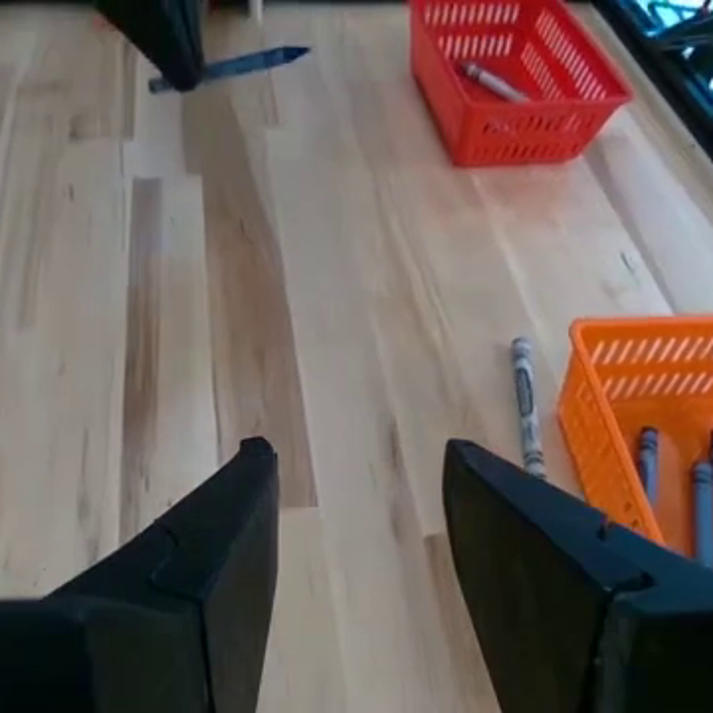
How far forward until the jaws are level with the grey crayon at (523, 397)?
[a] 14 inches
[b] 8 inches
[b]
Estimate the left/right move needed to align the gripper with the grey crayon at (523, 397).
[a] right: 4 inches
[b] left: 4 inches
[a]
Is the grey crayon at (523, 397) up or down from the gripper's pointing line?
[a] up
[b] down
[b]
